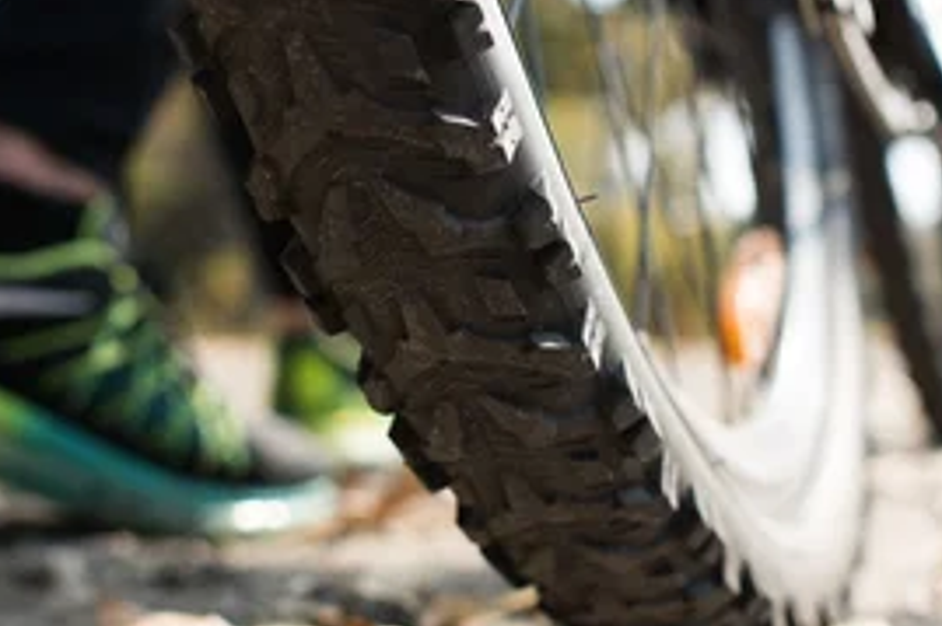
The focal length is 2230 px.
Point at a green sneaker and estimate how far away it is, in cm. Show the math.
Location: (330, 403)
Opposite edges: (278, 344), (383, 466)
Size in pixels = sqrt((383 - 278)^2 + (466 - 344)^2) = 161 px
Physical size: about 10.1 cm
Depth = focal length * physical size / size in pixels = 2230 * 10.1 / 161 = 139.9 cm
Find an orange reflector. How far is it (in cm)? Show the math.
Location: (751, 299)
Opposite edges: (744, 368), (761, 229)
Size in pixels = sqrt((761 - 744)^2 + (368 - 229)^2) = 140 px
Physical size: about 6.5 cm
Depth = focal length * physical size / size in pixels = 2230 * 6.5 / 140 = 103.5 cm
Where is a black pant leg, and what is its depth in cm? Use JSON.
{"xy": [71, 19], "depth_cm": 105.1}
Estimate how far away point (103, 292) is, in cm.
106.2
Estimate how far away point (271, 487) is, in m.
1.143
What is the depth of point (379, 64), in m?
0.625
